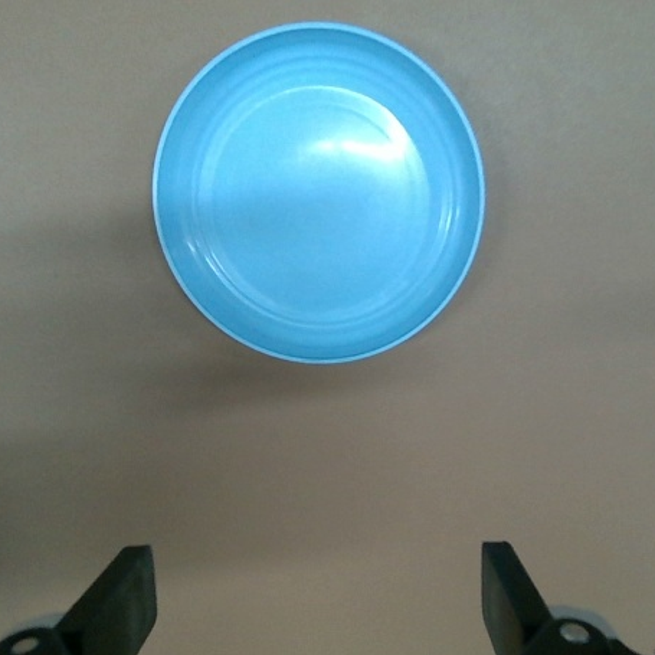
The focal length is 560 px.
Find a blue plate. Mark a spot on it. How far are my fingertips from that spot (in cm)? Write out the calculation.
Where the fingertips would meet: at (319, 550), depth ≈ 16.4 cm
Blue plate: at (318, 173), depth ≈ 34.7 cm
Forward = object depth - fingertip depth = 34.7 - 16.4 = 18.3 cm
Right of the fingertips ≈ -1.2 cm
Down from the fingertips ≈ -16.9 cm
Total distance = √(forward² + right² + down²) = √(18.3² + (-1.2)² + (-16.9)²) = 24.9 cm
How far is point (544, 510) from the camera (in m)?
0.430
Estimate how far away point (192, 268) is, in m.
0.352
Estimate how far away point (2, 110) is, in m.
0.337
